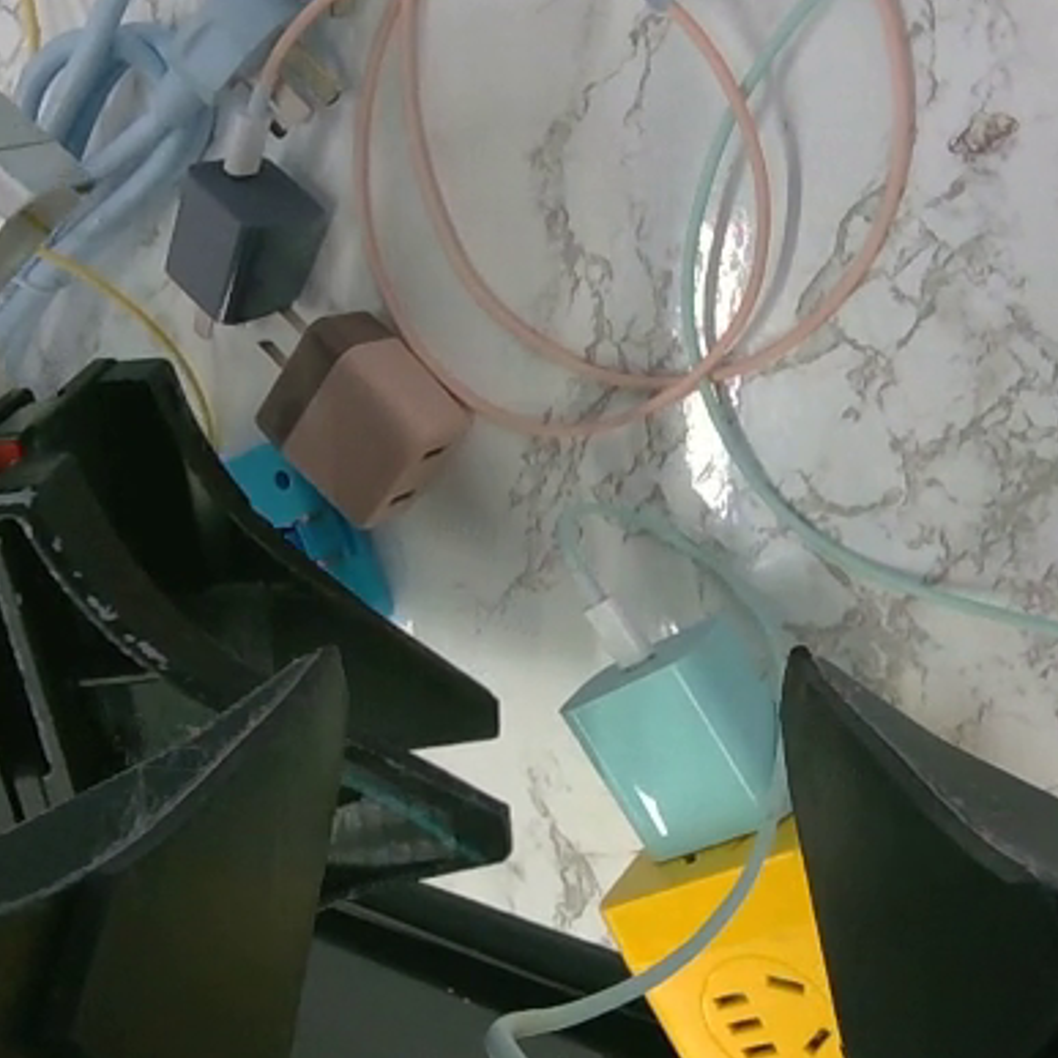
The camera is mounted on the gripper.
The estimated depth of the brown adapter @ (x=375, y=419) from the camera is 0.275 metres.
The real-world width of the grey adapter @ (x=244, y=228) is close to 0.036 metres.
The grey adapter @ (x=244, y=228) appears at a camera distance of 0.272 metres.
